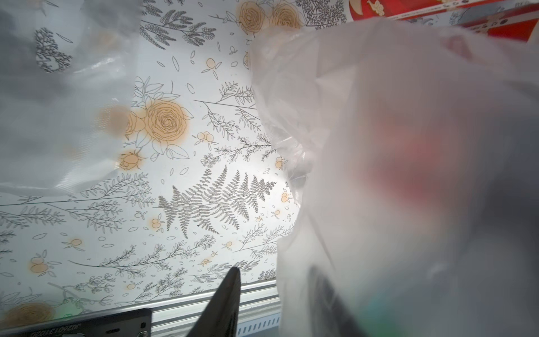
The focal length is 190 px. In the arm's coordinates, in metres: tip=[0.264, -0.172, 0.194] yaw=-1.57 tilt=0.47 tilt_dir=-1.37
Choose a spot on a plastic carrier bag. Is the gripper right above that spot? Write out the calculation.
Plastic carrier bag: at (64, 108)
Going straight down, the gripper lands at: (209, 161)
Offset right in the picture ≈ -0.121 m
Offset up in the picture ≈ 0.066 m
Picture right, in the arm's axes = (cos(yaw), sin(yaw)) = (cos(-1.57), sin(-1.57)) = (0.001, -1.000)
Picture up, in the arm's axes = (-sin(yaw), cos(yaw)) = (1.000, 0.001)
Move = offset right × picture right + offset up × picture up = -0.121 × (0.001, -1.000) + 0.066 × (1.000, 0.001) = (0.066, 0.121) m
New position = tip + move = (0.264, -0.172) + (0.066, 0.121) = (0.330, -0.051) m
Length of the move = √(0.066² + 0.121²) = 0.138 m
Lined up (within 0.02 m)? 0.138 ≥ 0.02, so no
